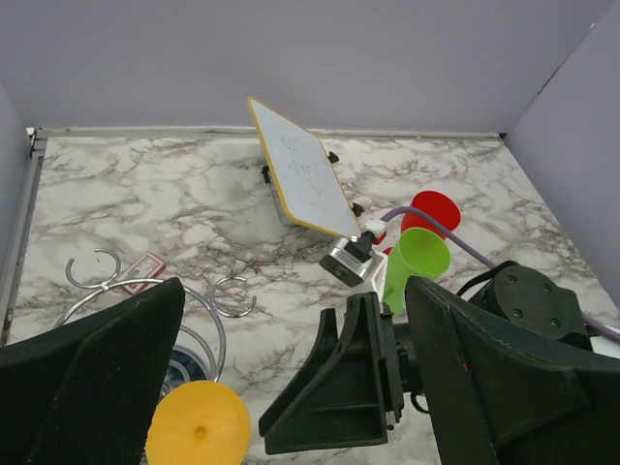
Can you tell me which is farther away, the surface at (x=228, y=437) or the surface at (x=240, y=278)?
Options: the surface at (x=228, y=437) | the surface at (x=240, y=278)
the surface at (x=240, y=278)
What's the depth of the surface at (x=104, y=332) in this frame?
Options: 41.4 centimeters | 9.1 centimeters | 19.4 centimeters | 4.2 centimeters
9.1 centimeters
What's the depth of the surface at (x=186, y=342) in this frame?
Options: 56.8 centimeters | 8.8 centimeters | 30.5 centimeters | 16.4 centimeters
56.8 centimeters
